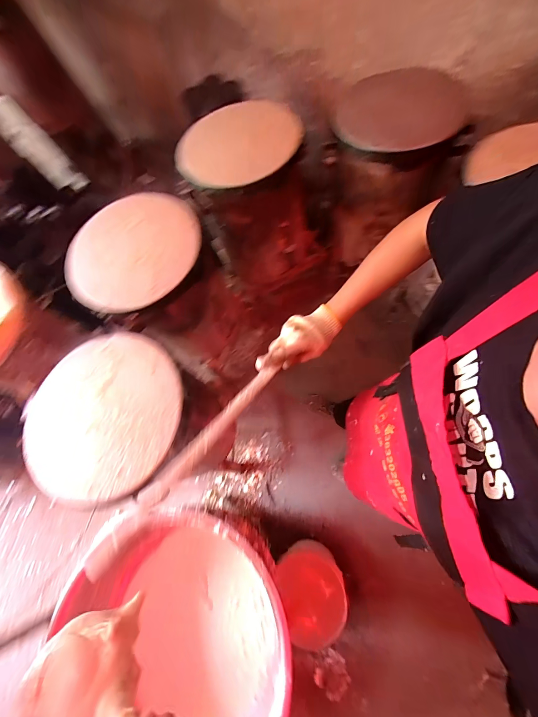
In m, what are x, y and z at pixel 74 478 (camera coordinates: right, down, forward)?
(-0.425, 0.263, 0.630)

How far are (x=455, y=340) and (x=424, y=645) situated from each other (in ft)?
4.743

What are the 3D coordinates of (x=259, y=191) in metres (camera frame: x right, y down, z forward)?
(-0.031, -0.528, 0.908)

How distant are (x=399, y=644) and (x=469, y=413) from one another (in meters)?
1.390

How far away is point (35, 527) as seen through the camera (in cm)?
143.5

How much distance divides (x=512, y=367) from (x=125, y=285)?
0.812 m

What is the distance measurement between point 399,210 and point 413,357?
908 millimetres

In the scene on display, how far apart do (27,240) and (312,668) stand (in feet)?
7.223

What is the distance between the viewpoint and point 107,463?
62.8cm

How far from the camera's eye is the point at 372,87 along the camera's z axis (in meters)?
0.898

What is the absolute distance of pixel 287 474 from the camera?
139.1cm

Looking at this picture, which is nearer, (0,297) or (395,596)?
(0,297)

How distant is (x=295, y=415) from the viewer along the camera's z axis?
1.489 metres

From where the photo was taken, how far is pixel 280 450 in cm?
142.4

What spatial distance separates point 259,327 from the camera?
5.251 ft

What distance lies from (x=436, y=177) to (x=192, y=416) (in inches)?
40.83

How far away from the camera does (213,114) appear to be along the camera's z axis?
969 millimetres

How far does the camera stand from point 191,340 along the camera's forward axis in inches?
42.06

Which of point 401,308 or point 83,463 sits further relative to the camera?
point 401,308

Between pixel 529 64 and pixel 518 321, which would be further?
pixel 529 64

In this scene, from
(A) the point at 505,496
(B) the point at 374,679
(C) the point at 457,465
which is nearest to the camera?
(A) the point at 505,496

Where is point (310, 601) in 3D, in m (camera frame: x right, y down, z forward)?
(0.146, 0.860, 1.019)

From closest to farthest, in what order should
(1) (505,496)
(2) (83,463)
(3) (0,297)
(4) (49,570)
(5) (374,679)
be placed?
(1) (505,496) → (2) (83,463) → (3) (0,297) → (5) (374,679) → (4) (49,570)
